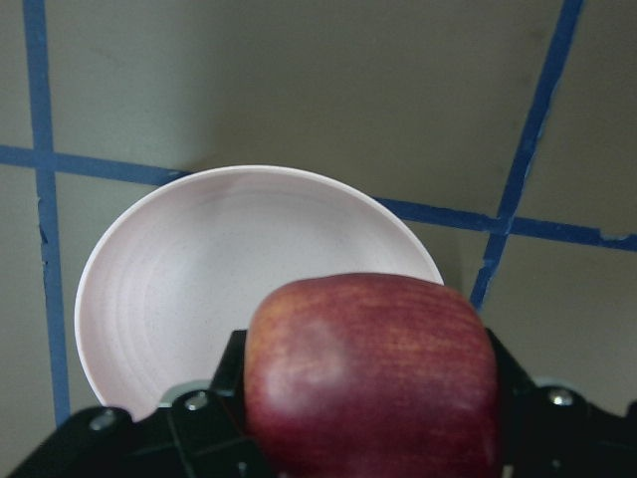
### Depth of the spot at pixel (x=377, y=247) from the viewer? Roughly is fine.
The camera is 24 centimetres from the spot at pixel (x=377, y=247).

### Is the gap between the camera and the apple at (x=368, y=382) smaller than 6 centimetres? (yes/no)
no

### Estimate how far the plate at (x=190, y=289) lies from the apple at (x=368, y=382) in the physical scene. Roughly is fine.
17 centimetres

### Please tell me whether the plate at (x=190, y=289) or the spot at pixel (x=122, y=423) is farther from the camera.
The plate at (x=190, y=289) is the farther one.

